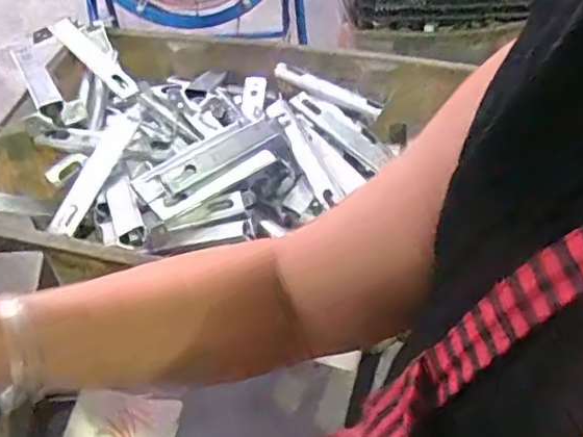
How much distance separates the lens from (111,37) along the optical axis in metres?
0.864

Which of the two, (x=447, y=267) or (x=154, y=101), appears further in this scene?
(x=154, y=101)

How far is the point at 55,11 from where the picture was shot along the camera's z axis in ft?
8.386

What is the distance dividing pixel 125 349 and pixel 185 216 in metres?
0.336

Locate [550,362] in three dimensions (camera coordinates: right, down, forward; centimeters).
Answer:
(8.3, 4.6, 19.1)

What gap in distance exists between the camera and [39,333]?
0.317m

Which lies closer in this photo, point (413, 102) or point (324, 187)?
point (324, 187)

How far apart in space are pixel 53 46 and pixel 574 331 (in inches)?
31.61

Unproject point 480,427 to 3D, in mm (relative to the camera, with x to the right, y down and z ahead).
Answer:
(67, 74, 212)

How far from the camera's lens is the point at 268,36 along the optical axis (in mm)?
1859

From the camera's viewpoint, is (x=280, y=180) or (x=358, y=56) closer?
(x=280, y=180)

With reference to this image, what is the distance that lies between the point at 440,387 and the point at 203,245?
0.447 metres

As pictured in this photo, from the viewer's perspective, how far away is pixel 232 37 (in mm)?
1819

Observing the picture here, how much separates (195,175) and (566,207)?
51.1cm

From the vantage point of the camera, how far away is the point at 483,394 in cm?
21.2

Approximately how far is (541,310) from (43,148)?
65.5 centimetres

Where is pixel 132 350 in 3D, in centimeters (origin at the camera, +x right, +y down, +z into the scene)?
(-8.7, 7.2, 33.4)

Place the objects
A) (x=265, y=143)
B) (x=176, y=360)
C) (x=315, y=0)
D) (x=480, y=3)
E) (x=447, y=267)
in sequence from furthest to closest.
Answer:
1. (x=315, y=0)
2. (x=480, y=3)
3. (x=265, y=143)
4. (x=176, y=360)
5. (x=447, y=267)

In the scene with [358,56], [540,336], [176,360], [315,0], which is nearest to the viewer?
[540,336]

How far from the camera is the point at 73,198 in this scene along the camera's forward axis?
0.687 metres

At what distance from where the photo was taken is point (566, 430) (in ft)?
0.602

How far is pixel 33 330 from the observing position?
1.037 ft

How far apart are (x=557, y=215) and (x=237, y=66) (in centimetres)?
70.2
